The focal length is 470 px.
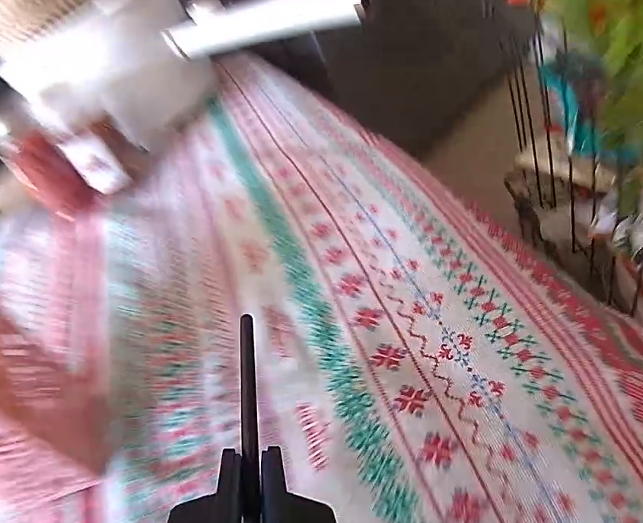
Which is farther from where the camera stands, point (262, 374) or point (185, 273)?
point (185, 273)

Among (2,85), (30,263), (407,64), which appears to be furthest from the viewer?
(407,64)

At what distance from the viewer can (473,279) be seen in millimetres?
236

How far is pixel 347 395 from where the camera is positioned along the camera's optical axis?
21.2 centimetres

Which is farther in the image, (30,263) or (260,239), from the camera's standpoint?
(30,263)

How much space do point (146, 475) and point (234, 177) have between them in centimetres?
25.8

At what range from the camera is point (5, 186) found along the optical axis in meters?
0.436

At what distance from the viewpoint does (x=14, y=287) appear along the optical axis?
1.329 feet

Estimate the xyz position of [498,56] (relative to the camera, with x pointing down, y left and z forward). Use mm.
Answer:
(-465, -399, 923)

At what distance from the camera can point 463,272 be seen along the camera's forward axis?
24.1 centimetres

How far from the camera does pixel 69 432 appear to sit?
0.213m

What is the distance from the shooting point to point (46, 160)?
1.351 ft

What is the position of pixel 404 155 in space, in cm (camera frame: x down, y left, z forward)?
(-8.0, -6.3, 34.3)

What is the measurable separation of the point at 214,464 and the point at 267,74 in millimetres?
473

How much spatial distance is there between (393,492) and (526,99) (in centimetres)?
96.2

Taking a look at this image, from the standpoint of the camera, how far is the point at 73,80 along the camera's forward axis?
1.355ft

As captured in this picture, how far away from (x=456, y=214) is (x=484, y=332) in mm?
90

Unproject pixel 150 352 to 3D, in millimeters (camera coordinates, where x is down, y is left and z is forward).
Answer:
(56, 108, 279)

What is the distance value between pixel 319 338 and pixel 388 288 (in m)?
0.046

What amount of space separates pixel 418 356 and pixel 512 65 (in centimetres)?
101.4

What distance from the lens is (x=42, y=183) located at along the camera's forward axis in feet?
1.379

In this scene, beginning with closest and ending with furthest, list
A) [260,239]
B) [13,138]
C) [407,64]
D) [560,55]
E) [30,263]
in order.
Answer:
[560,55] → [260,239] → [13,138] → [30,263] → [407,64]

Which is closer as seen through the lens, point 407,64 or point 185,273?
point 185,273
